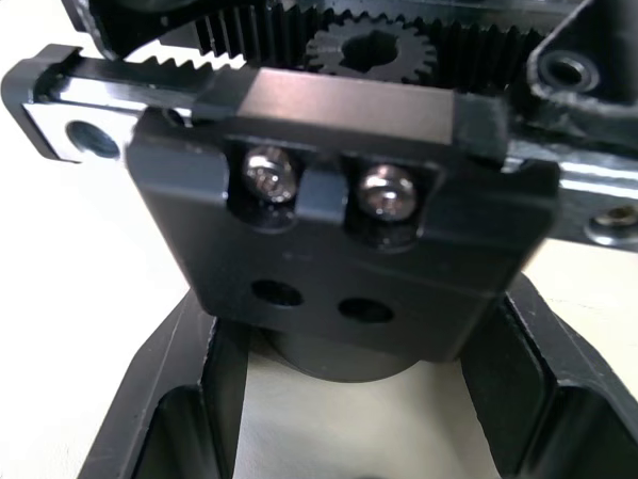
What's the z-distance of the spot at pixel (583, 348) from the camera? I'd estimate 2.4 in.
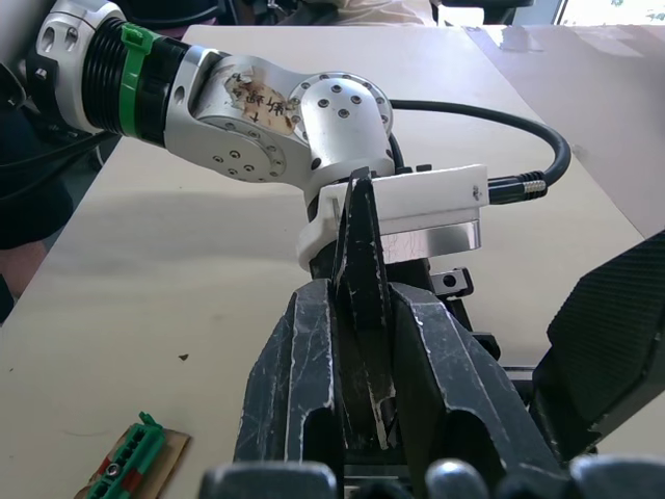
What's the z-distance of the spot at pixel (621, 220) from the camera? I'd estimate 11.0 in.
